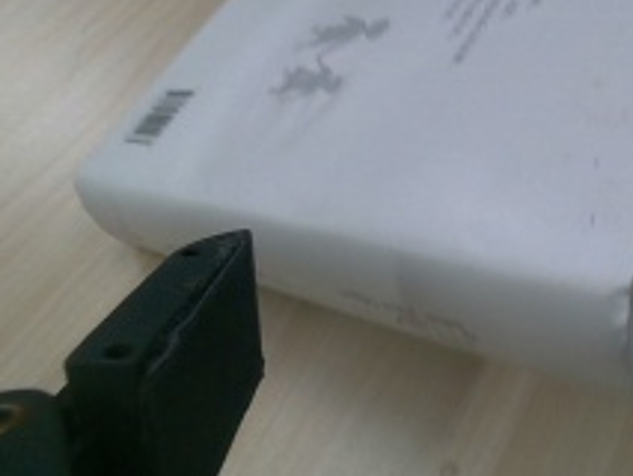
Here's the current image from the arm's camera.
[INFO] the book at 456,96 distance from viewpoint: 6.9 inches
[INFO] pixel 462,370 observed depth: 8.4 inches
[INFO] distance between the book at 456,96 and pixel 328,287: 2.5 inches
[INFO] pixel 417,177 depth from viewpoint: 6.5 inches
